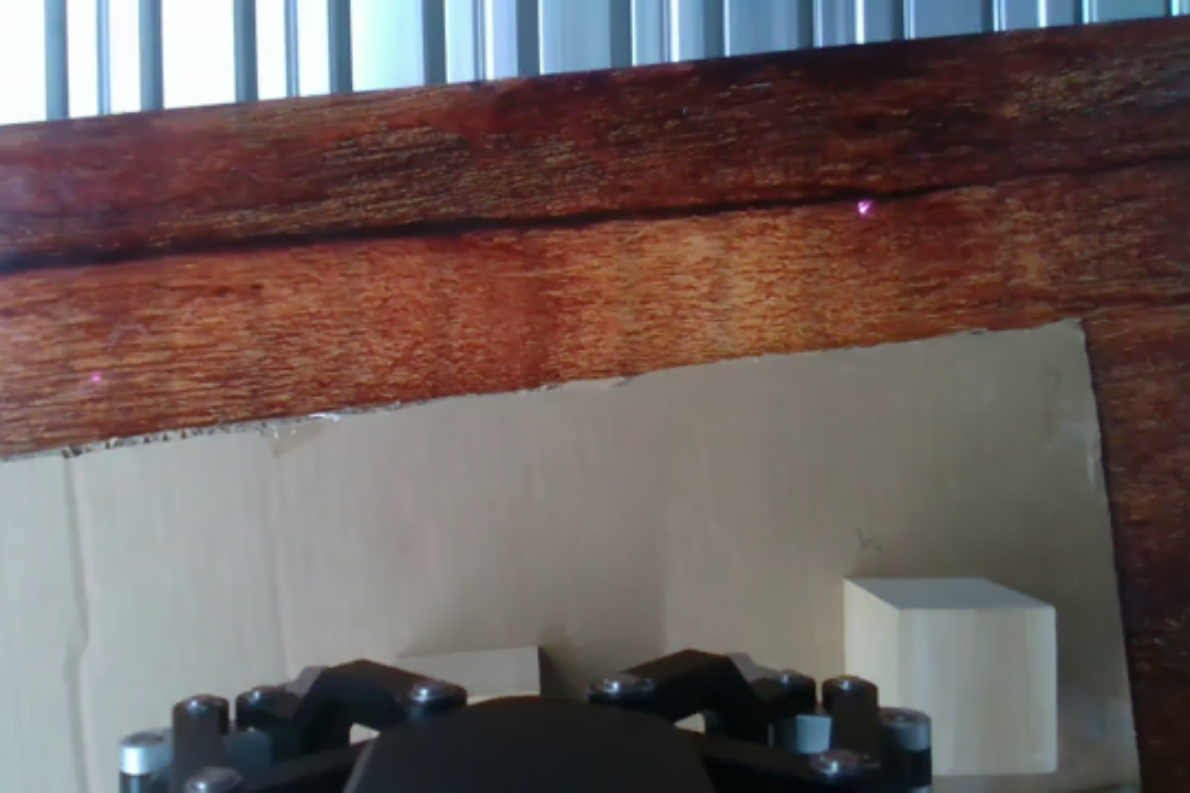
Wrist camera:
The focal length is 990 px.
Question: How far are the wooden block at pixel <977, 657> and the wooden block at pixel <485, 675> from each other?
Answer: 17.9 cm

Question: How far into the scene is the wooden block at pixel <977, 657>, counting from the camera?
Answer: 35.8 cm

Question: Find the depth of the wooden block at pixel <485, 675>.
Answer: 38.2 cm

